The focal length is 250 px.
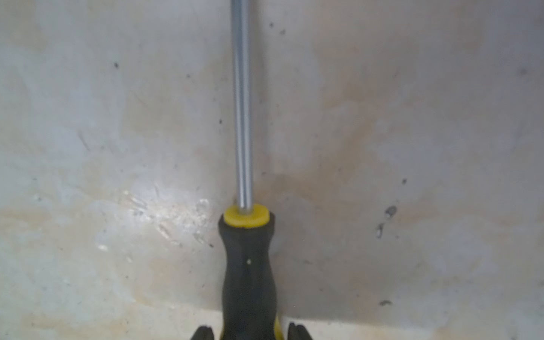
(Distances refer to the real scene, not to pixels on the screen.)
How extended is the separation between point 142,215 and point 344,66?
0.265 feet

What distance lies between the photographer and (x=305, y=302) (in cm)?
9.9

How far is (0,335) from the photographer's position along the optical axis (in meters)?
0.108

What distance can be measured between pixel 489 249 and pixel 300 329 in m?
0.069

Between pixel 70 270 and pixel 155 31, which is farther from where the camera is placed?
pixel 70 270

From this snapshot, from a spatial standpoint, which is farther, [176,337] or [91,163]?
[176,337]

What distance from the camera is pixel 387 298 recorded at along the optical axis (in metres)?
0.098

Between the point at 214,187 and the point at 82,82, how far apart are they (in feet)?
0.166

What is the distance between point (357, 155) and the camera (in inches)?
3.21

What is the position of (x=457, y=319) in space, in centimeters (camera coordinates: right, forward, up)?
(7.1, 10.0, -5.4)

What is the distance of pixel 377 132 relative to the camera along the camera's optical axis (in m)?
0.079

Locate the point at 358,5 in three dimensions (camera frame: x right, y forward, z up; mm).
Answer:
(22, 70, 39)

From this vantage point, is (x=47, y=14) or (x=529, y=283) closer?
(x=47, y=14)

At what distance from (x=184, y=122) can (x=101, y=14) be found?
3.5cm

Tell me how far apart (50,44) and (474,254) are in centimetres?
14.9

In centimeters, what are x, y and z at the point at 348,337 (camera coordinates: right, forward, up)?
(3.1, 10.4, -6.5)

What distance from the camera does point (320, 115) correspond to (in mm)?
78

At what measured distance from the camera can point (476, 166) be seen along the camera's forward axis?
8.2cm

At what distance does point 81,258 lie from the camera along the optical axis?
94 millimetres

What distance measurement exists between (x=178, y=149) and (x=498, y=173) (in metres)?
0.099

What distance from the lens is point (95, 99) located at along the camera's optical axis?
0.076 meters
